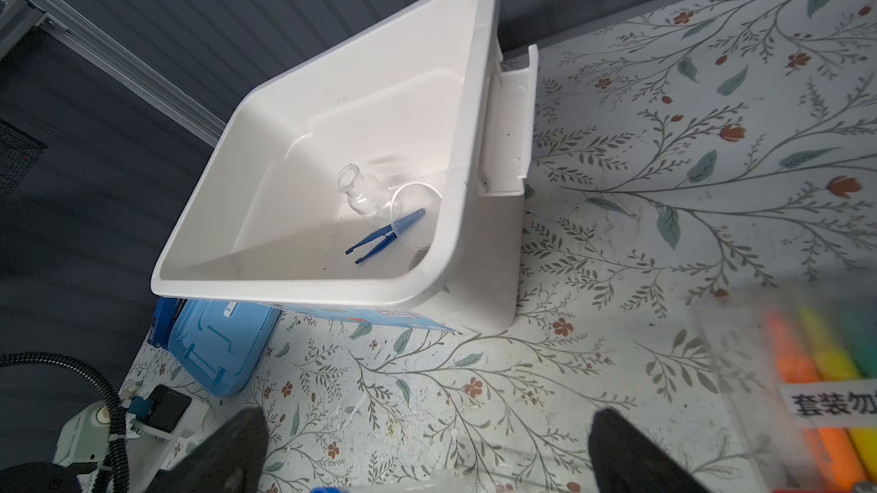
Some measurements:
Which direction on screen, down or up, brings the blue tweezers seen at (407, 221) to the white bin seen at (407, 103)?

up

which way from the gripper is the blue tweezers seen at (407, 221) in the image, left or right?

left

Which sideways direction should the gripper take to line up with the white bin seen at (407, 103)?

left

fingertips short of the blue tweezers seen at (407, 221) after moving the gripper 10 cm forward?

Yep.

